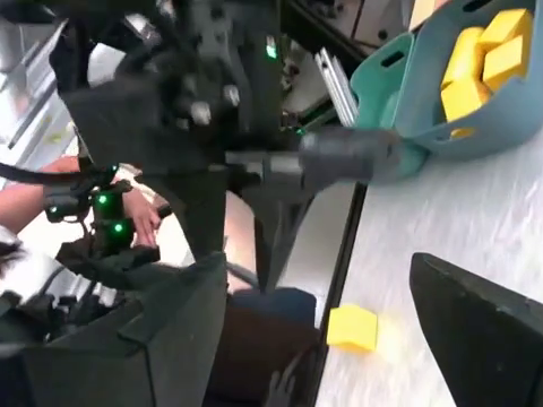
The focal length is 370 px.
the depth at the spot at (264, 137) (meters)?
Somewhere near 0.193 m.
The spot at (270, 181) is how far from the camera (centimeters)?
That's 18.1 cm.
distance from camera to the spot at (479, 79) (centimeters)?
It's 32.2 cm away.
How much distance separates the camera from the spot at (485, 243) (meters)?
The camera is 0.264 m from the spot at (485, 243).
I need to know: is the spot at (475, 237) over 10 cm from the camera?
yes
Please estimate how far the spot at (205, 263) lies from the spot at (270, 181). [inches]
They're about 3.6 in apart.
